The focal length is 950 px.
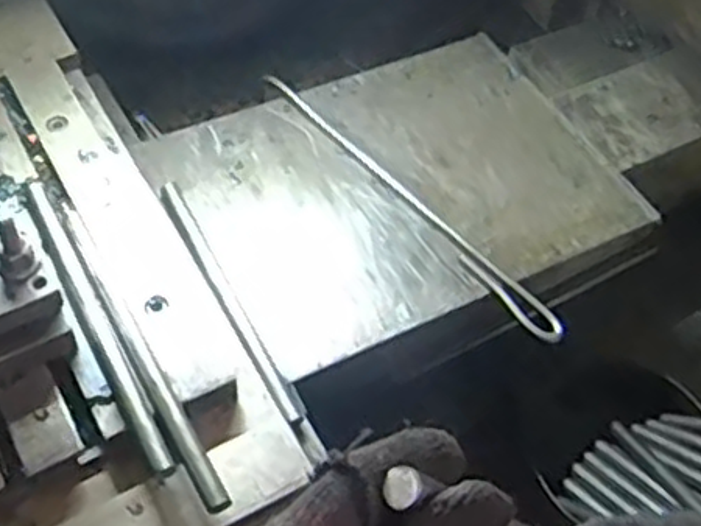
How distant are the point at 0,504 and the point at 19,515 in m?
0.014

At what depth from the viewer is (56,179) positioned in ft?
2.397

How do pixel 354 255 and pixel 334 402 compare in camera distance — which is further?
pixel 334 402

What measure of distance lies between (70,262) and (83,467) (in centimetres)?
14.5

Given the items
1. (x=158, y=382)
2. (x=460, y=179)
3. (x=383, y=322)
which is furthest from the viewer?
(x=460, y=179)

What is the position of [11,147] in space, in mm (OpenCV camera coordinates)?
(-266, -91, 739)

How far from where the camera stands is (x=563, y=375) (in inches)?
38.77

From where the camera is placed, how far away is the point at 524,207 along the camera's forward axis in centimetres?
87.9

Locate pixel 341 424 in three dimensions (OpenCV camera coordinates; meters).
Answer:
(-0.008, 0.153, 0.915)

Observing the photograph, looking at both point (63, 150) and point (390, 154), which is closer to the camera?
point (63, 150)

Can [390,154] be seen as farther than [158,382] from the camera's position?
Yes

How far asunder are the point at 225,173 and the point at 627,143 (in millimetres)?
433

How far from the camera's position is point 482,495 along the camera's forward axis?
13.35 inches

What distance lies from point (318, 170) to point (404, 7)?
45.8cm

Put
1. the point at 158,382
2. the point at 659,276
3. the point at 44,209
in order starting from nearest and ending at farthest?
the point at 158,382
the point at 44,209
the point at 659,276

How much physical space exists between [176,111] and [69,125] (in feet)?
1.692

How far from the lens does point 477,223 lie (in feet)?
2.810

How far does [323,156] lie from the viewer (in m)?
0.892

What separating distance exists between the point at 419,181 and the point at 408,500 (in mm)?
575

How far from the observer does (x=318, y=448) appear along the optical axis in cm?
70.7

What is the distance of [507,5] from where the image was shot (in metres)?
1.238

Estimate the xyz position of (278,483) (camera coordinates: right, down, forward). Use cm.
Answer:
(-4.7, 14.1, 61.9)

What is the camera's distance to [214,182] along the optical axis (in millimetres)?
852
